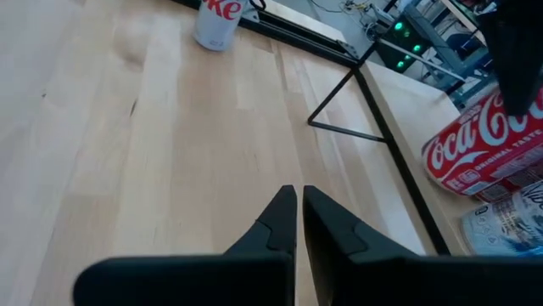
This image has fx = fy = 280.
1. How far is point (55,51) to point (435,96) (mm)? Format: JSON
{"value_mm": 548}
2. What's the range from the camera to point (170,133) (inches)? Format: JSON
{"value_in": 13.7}
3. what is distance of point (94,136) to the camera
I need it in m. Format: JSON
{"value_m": 0.301}
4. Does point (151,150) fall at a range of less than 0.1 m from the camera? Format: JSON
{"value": false}
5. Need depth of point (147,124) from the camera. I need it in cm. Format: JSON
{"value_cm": 34.0}
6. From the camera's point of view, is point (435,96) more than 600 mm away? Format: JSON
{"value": false}
